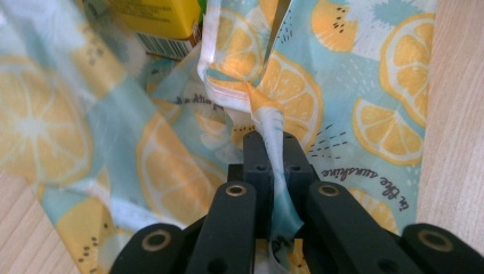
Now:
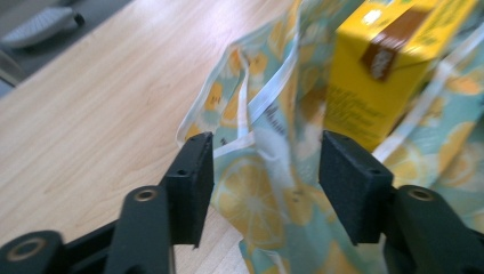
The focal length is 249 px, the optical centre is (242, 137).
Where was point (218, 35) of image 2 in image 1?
out of view
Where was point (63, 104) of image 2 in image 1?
out of view
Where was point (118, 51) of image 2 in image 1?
out of view
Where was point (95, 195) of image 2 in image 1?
out of view
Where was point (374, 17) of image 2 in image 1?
out of view
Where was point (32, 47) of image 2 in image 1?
out of view
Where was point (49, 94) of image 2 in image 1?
out of view
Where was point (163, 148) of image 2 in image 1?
out of view
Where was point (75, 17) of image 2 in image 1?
out of view
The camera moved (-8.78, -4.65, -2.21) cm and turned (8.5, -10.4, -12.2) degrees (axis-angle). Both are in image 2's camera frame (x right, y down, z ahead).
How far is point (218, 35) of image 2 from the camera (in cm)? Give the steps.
Match in image 1: out of view, so can't triangulate
Depth by eye ≈ 29.2 cm
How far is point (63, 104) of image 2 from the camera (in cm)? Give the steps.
Match in image 1: out of view, so can't triangulate
Depth by eye ≈ 28.9 cm
